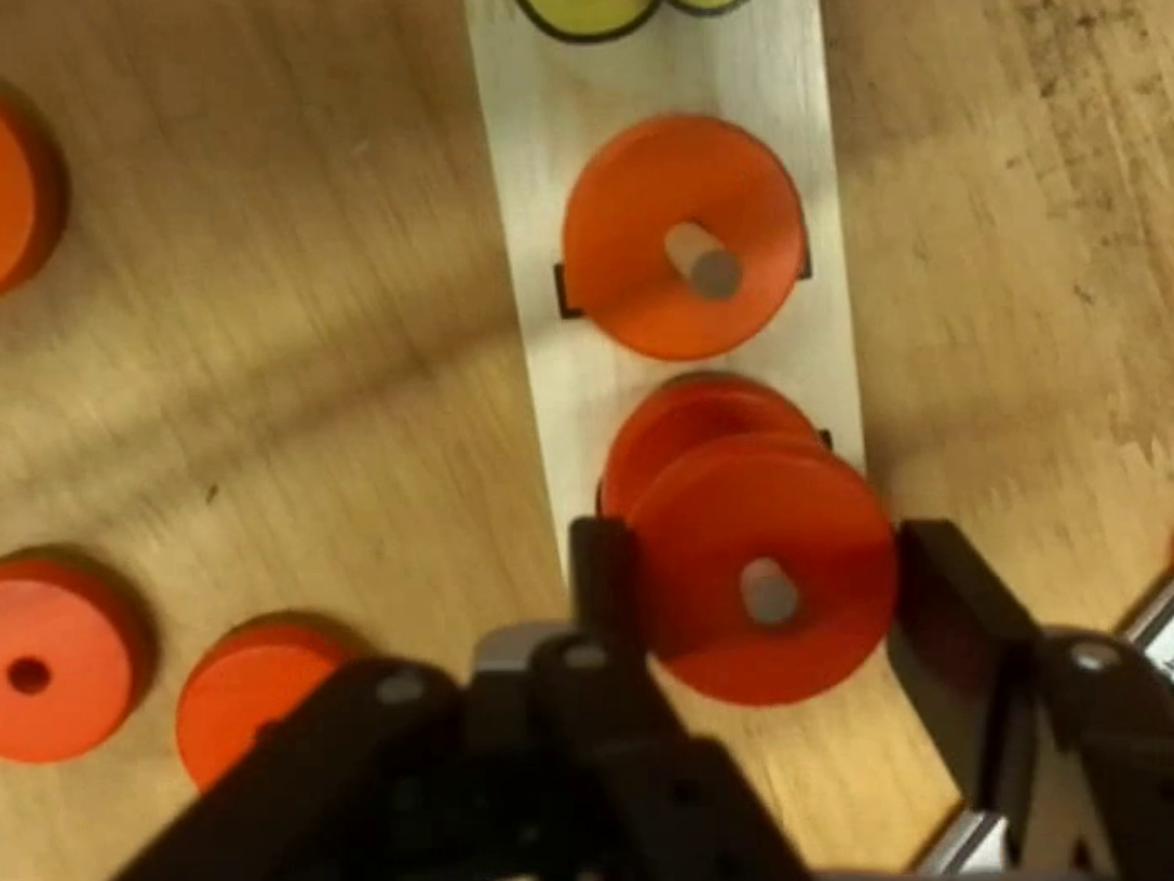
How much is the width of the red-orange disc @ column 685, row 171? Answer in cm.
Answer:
approximately 3.8 centimeters
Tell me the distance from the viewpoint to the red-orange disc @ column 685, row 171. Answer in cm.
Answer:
approximately 19.3 centimeters
